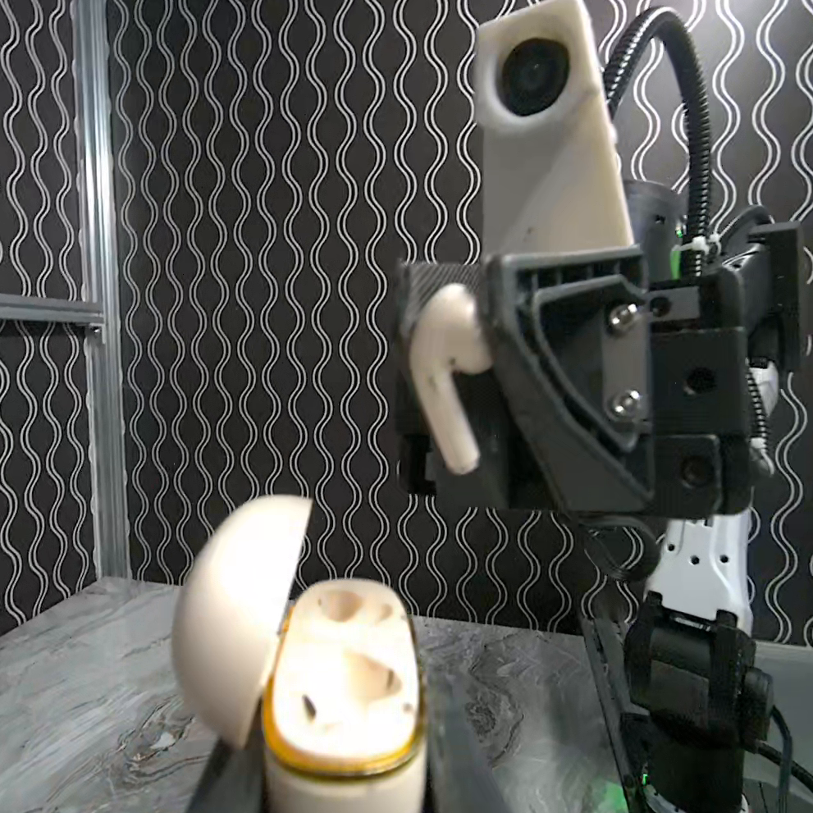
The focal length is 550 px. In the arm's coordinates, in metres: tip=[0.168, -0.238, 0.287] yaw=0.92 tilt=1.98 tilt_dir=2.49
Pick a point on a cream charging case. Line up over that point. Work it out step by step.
Cream charging case: pixel (346, 702)
Where the gripper would land: below the picture
Offset right in the picture ~ 0.000 m
Offset up in the picture ~ -0.024 m (measured in the arm's xy plane; from this camera angle, the point appears above the landing spot)
Picture right, in the arm's axes = (cos(yaw), sin(yaw)) = (cos(0.92), sin(0.92)) = (0.606, 0.796)
Picture up, in the arm's axes = (-sin(yaw), cos(yaw)) = (-0.796, 0.606)
Move = offset right * picture right + offset up * picture up = 0.000 * (0.606, 0.796) + (-0.024) * (-0.796, 0.606) = (0.019, -0.015) m
Goal = tip + move = (0.168, -0.238) + (0.019, -0.015) = (0.187, -0.253) m
Length of the move = sqrt(0.019**2 + (-0.015)**2) = 0.024 m
Lined up before moving (within 0.02 m)? 0.024 >= 0.02, so no
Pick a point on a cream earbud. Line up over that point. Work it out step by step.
Cream earbud: pixel (445, 369)
Where the gripper would land: below the picture
Offset right in the picture ~ 0.018 m
Offset up in the picture ~ 0.008 m
Picture right, in the arm's axes = (cos(yaw), sin(yaw)) = (cos(0.92), sin(0.92)) = (0.606, 0.796)
Picture up, in the arm's axes = (-sin(yaw), cos(yaw)) = (-0.796, 0.606)
Move = offset right * picture right + offset up * picture up = 0.018 * (0.606, 0.796) + 0.008 * (-0.796, 0.606) = (0.005, 0.019) m
Goal = tip + move = (0.168, -0.238) + (0.005, 0.019) = (0.173, -0.219) m
Length of the move = sqrt(0.005**2 + 0.019**2) = 0.01965 m
Lined up before moving (within 0.02 m)? 0.01965 < 0.02, so yes
